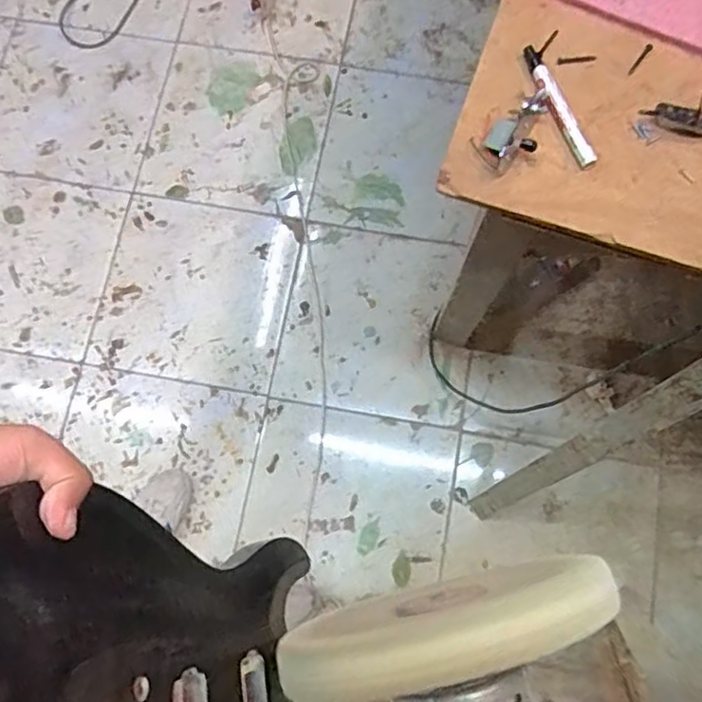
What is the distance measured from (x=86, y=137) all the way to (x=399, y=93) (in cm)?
71.7

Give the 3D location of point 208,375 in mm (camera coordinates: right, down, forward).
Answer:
(-294, 50, 1303)

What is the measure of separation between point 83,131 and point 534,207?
119.7 centimetres

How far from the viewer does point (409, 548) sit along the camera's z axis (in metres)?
1.208

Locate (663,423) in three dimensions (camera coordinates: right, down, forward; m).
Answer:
(0.358, 0.083, 0.710)

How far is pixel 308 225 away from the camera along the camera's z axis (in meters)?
1.375

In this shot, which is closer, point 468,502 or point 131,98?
point 468,502

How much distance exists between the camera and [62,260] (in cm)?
137.1

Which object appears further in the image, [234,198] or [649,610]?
[234,198]

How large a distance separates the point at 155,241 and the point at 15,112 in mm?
461

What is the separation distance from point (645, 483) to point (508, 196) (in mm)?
833

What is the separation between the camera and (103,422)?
4.230 ft

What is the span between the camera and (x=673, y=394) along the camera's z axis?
674mm

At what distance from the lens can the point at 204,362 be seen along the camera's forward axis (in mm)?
1310

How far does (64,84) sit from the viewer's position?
4.774ft

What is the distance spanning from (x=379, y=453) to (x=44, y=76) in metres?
1.160

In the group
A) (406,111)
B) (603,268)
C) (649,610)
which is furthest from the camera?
(406,111)

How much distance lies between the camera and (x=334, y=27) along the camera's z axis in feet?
4.796

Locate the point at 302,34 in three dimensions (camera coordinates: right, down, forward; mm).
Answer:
(-115, -746, 1474)

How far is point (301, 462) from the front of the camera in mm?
1260

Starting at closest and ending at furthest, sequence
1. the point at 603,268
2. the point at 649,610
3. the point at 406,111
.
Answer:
the point at 649,610 → the point at 603,268 → the point at 406,111

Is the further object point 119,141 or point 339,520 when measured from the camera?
point 119,141

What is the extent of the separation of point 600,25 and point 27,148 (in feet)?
4.155
